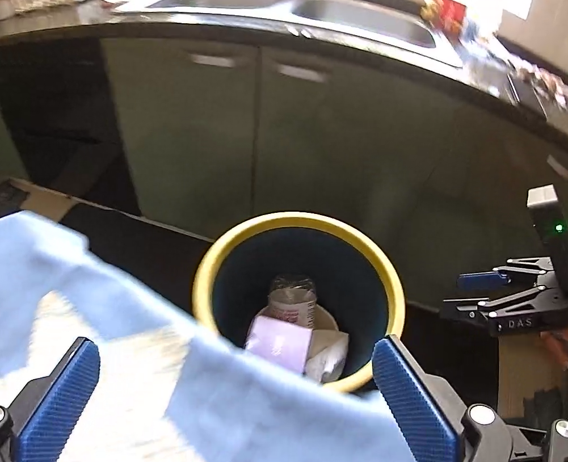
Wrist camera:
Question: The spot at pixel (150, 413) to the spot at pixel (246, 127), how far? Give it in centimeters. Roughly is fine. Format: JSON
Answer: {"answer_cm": 66}

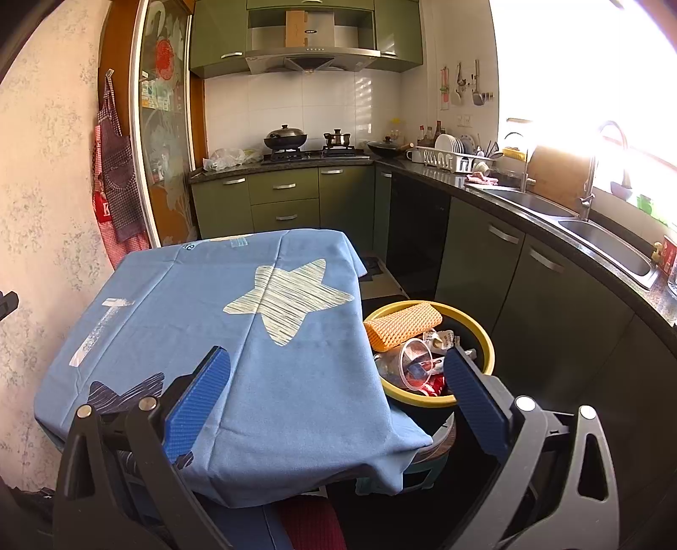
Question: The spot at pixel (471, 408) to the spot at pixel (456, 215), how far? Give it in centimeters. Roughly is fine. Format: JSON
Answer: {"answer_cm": 97}

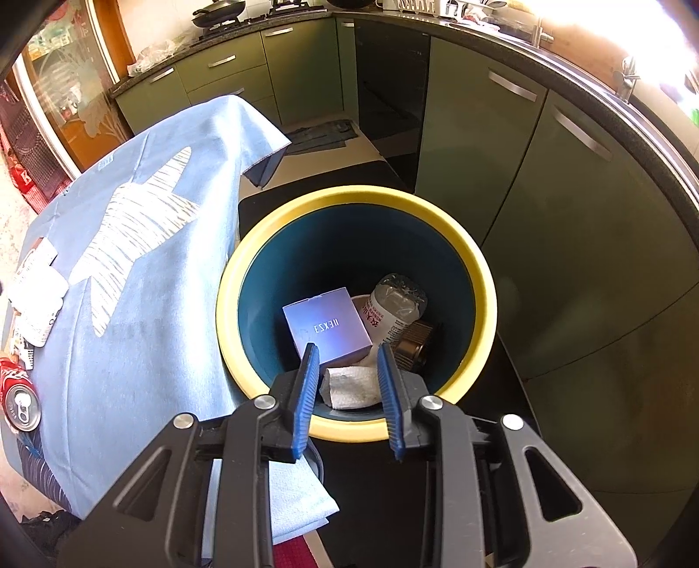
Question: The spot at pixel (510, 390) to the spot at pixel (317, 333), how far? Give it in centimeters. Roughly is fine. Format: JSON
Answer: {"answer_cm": 73}

